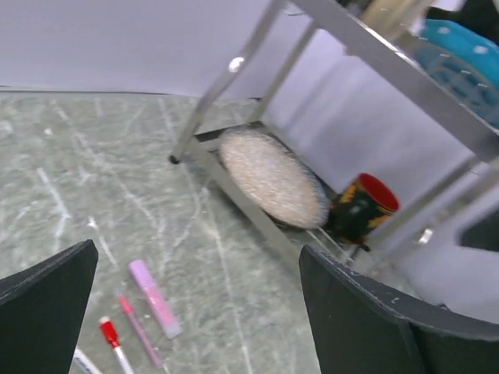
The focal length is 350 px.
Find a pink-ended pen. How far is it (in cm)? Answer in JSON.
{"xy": [124, 303], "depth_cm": 45.9}
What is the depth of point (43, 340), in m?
0.10
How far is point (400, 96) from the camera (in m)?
0.77
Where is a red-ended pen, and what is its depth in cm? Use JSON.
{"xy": [106, 326], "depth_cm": 42.9}
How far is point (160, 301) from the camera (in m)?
0.48
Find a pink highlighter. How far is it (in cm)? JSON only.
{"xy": [139, 272], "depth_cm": 48.7}
